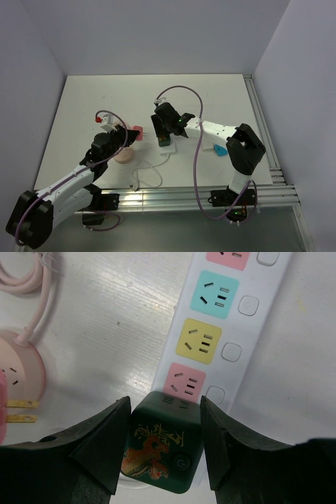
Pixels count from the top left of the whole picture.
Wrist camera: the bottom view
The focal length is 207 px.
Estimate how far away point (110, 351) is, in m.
0.228
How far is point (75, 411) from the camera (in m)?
0.247
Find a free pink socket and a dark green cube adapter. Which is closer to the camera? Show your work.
Free pink socket: at (186, 382), depth ≈ 19.4 cm
Dark green cube adapter: at (163, 448), depth ≈ 14.3 cm
Compare the depths: 14.3 < 19.4
Closer to the camera: dark green cube adapter
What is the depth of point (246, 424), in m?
0.224
